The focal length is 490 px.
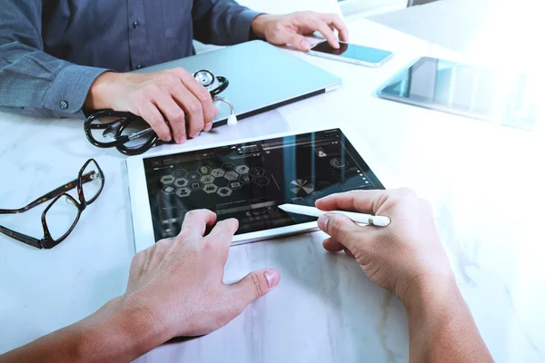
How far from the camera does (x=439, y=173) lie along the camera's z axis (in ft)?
2.37

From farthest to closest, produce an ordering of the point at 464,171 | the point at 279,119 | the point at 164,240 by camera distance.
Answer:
the point at 279,119, the point at 464,171, the point at 164,240

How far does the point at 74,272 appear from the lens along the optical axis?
1.88 feet

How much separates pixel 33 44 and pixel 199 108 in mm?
416

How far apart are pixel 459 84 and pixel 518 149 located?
21 centimetres

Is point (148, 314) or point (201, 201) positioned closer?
point (148, 314)

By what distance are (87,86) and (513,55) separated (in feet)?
3.10

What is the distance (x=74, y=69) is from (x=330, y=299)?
2.13 ft

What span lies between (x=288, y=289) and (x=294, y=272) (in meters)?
0.03

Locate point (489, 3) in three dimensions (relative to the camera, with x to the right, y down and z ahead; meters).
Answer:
(0.75, -0.62, 1.69)

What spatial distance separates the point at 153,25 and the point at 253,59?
0.32 metres

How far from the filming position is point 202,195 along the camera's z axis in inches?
26.6

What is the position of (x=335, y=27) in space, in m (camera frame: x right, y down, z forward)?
(0.15, -0.37, 1.18)

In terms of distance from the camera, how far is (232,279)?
556 millimetres

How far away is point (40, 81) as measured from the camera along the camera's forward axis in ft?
2.89

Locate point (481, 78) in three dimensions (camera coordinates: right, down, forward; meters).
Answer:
(0.41, -0.20, 0.96)

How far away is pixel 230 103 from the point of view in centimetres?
87

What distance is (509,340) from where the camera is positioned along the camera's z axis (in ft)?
1.58

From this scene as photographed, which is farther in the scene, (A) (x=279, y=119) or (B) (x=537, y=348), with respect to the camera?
(A) (x=279, y=119)

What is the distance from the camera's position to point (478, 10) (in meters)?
1.64

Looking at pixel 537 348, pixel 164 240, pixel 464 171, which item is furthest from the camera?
pixel 464 171

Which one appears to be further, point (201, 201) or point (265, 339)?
point (201, 201)

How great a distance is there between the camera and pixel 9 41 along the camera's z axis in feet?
3.05
